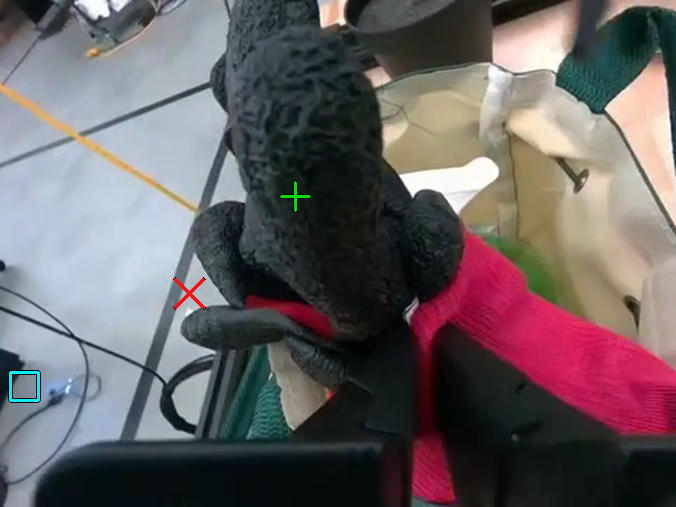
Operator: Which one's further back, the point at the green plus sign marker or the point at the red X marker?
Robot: Between the point at the green plus sign marker and the point at the red X marker, the greater distance from the camera belongs to the point at the red X marker.
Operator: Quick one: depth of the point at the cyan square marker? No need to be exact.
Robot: Relative to the camera, the point at the cyan square marker sits at a depth of 196 cm.
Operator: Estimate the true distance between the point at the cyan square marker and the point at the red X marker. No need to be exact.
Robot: distance from the point at the cyan square marker to the point at the red X marker is roughly 84 cm
